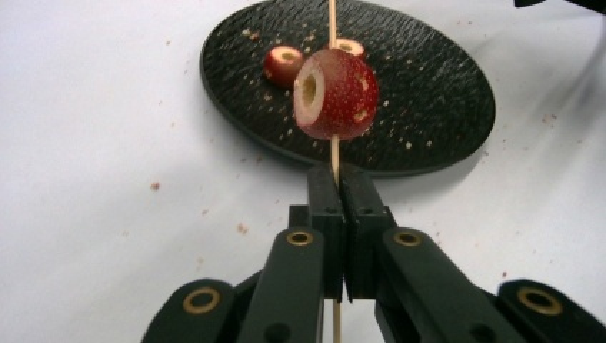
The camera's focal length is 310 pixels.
1. How far away from the viewer does the point at column 310, row 73 sit? Give it in m. Reply in plain English.
The point at column 310, row 73 sits 0.088m from the camera.
2. What's the camera's distance to the point at column 127, row 175? Give it in m. Reply in plain English.
The distance between the lens and the point at column 127, row 175 is 0.170m.
3. Give an estimate of the distance between the point at column 459, row 66 and the point at column 77, row 92. Give it in m. Reply in plain English.
The 3D distance between the point at column 459, row 66 and the point at column 77, row 92 comes to 0.279m.
4. Compute the depth of the point at column 542, row 19 in camera coordinates. Give it in m. Reply in plain English.
The distance from the camera to the point at column 542, row 19 is 0.371m.
5. how far away is the point at column 77, row 92 from the camera in this shot
Give it in m. Reply in plain English.
The point at column 77, row 92 sits 0.206m from the camera.
6. How much distance separates the camera from the point at column 459, row 66? Give it in m. Reply in plain English.
The depth of the point at column 459, row 66 is 0.245m.
7. What distance separates the point at column 85, row 240 from the camera? Give it in m. Reply in plain English.
From where the picture was taken, the point at column 85, row 240 is about 0.146m away.
